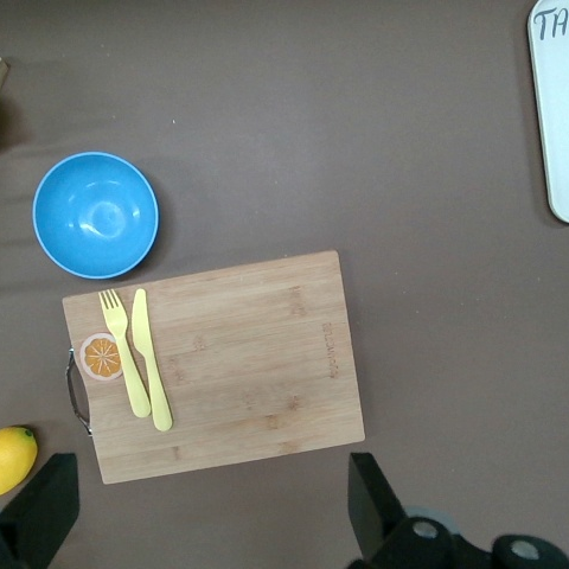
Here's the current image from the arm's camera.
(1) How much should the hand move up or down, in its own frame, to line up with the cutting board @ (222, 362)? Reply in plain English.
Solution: It's 5.8 centimeters down.
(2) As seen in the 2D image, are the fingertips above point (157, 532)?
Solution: Yes.
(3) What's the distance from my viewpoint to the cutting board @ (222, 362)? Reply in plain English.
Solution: The depth is 55.1 centimeters.
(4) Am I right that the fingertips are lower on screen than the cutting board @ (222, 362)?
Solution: Yes.
